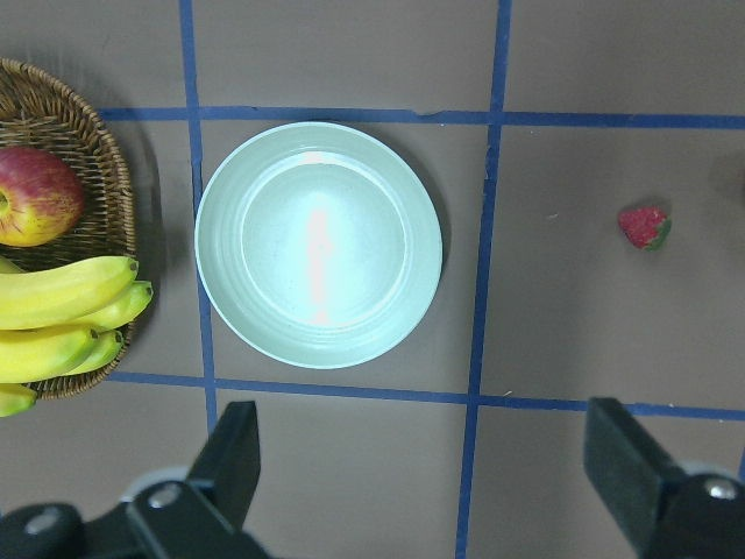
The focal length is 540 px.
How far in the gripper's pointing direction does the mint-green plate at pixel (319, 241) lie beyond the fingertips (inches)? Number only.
11.5
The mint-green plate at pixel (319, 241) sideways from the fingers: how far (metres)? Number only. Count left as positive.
0.069
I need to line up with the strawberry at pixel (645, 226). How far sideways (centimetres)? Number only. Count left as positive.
-17.7
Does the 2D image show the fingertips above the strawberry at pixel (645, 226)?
no
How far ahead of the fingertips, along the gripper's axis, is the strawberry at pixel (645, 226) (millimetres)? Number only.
256
